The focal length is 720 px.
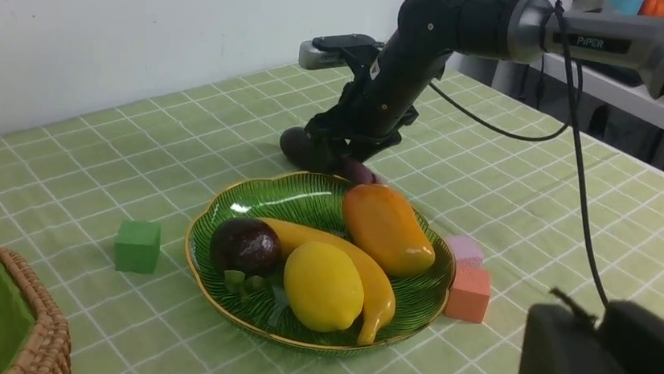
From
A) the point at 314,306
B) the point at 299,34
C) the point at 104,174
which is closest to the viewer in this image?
the point at 314,306

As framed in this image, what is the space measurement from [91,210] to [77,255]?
72 millimetres

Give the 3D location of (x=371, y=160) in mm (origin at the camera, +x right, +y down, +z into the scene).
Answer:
(48, -32, 877)

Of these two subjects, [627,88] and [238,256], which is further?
[627,88]

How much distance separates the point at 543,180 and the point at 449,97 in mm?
228

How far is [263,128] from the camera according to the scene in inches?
36.00

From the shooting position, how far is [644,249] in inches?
31.18

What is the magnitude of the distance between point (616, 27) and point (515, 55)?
0.277 feet

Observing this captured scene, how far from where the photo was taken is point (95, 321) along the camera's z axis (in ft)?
1.967

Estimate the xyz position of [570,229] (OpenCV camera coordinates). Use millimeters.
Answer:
(261, 47, 812)

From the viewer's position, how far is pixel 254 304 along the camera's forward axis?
0.618m

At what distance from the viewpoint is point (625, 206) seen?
863 mm

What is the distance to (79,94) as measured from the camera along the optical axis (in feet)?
2.832

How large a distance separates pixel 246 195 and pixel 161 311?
0.151 m

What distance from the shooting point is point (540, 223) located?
2.668ft

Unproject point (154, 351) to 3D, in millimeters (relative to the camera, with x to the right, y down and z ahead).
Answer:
(-141, 131, 579)

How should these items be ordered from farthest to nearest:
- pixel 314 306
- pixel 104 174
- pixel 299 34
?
pixel 299 34, pixel 104 174, pixel 314 306

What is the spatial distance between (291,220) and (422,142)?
282 mm

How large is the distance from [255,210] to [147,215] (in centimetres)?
11.2

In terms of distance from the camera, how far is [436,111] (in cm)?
101.7

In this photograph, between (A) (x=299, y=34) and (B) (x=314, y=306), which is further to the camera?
(A) (x=299, y=34)

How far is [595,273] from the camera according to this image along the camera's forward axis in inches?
28.32

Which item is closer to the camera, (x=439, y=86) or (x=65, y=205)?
(x=65, y=205)
